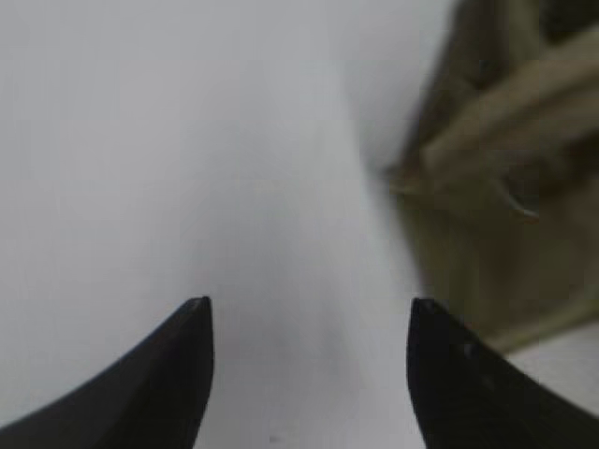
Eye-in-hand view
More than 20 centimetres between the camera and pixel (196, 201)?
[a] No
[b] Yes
b
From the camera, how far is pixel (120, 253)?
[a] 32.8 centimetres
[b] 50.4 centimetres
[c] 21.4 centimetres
a
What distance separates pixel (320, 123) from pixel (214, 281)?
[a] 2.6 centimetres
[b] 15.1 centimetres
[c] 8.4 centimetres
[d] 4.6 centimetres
b
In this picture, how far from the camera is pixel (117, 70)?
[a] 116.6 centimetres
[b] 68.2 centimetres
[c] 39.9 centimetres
c
